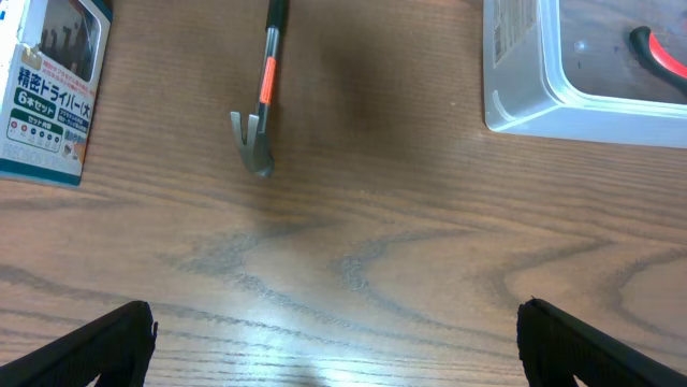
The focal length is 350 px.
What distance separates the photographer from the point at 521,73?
215 millimetres

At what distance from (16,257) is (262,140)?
18.6cm

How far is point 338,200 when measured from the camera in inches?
10.15

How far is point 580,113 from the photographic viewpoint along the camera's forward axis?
0.657 feet

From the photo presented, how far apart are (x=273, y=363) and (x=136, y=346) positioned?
182mm

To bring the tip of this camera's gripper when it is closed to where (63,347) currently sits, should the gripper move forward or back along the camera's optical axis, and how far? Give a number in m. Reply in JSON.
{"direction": "back", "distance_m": 0.032}

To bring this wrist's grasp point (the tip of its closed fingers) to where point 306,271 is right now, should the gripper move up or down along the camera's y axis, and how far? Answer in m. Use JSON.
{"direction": "down", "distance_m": 0.021}

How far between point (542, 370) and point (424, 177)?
0.19m

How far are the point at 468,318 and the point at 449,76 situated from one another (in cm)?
18.7

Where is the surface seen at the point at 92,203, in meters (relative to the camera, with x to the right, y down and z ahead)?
(-0.177, 0.007, 0.241)

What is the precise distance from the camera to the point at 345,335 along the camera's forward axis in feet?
0.81

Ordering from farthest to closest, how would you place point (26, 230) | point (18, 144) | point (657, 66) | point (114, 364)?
point (657, 66)
point (26, 230)
point (18, 144)
point (114, 364)

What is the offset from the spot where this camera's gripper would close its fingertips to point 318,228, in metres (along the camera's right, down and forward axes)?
(-0.019, -0.009, 0.159)

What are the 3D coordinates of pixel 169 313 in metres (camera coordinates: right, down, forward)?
(-0.122, 0.082, 0.239)

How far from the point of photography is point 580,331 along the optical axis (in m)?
0.07

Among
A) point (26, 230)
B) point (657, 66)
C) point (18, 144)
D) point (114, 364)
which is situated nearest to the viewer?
point (114, 364)

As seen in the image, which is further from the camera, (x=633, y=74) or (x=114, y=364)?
(x=633, y=74)

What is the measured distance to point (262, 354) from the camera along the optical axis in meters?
0.24

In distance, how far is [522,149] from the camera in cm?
27.6

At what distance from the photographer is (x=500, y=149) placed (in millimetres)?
274

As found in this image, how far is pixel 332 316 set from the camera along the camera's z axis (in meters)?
0.25

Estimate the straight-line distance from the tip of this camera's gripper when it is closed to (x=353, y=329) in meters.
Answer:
0.17

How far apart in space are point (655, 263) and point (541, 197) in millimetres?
108

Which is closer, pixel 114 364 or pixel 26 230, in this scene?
pixel 114 364

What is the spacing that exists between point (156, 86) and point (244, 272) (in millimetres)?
150

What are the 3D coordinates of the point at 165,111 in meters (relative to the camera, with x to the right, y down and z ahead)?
(-0.131, -0.060, 0.253)

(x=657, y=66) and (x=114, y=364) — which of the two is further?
(x=657, y=66)
